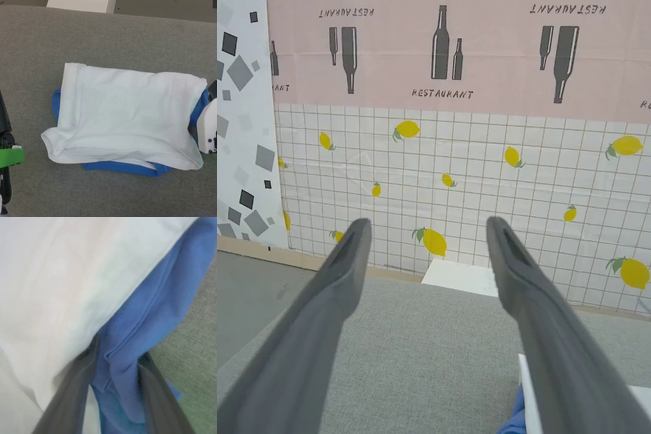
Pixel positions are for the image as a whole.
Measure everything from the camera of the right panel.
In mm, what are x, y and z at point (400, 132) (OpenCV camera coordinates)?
(-105, -263, 904)

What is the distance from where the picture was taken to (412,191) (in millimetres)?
964

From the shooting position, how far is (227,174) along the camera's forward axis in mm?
1102

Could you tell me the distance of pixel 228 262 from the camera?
120.6 cm

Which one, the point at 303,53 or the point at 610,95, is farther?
the point at 303,53

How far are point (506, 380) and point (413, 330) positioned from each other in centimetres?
12.2

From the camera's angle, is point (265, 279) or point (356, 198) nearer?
point (356, 198)

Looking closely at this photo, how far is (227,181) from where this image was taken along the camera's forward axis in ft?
3.656

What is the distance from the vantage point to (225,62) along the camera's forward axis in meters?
0.939

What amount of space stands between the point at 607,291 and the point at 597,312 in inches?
3.08

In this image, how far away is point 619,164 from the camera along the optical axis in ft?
2.669

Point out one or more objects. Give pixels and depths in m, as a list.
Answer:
- backdrop panel [502,53]: 0.783 m

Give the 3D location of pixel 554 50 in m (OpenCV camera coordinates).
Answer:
(0.308, -0.429, 0.758)

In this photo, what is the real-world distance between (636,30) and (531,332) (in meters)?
0.912

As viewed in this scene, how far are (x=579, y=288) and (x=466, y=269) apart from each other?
35.2cm

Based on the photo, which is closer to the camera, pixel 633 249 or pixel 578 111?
pixel 578 111

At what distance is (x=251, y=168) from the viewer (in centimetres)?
106.4

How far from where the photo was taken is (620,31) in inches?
28.34
